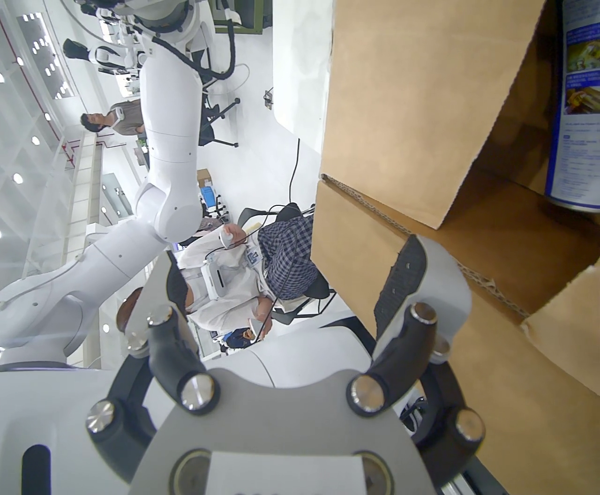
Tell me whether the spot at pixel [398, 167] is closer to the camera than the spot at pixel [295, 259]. Yep
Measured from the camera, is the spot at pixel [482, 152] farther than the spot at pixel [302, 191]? Nope
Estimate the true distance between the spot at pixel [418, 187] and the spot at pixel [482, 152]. 13.6cm
